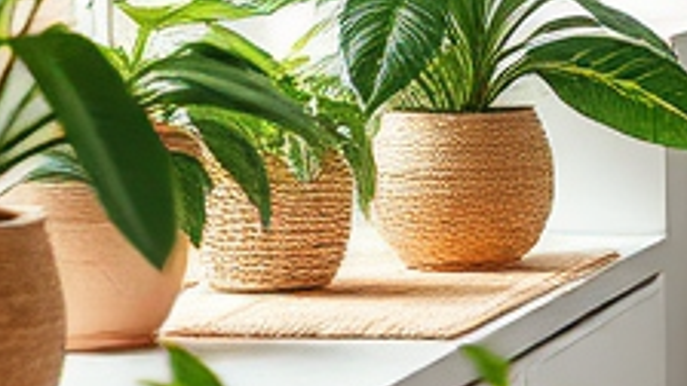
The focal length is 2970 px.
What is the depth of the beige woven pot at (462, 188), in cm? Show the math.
Endpoints: (374, 190), (554, 190)
Actual span ≈ 17.9 cm
Span in the image = 554 - 374 = 180 px
Depth = focal length · actual span / span in the image = 2970 · 17.9 / 180 = 295.3 cm
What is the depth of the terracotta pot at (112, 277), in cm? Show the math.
Endpoints: (19, 189), (150, 345)
Actual span ≈ 16.7 cm
Span in the image = √((150 - 19)² + (345 - 189)²) = 204 px
Depth = focal length · actual span / span in the image = 2970 · 16.7 / 204 = 243.1 cm
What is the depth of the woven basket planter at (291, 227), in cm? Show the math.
Endpoints: (204, 226), (352, 226)
Actual span ≈ 14.1 cm
Span in the image = 352 - 204 = 148 px
Depth = focal length · actual span / span in the image = 2970 · 14.1 / 148 = 283.0 cm
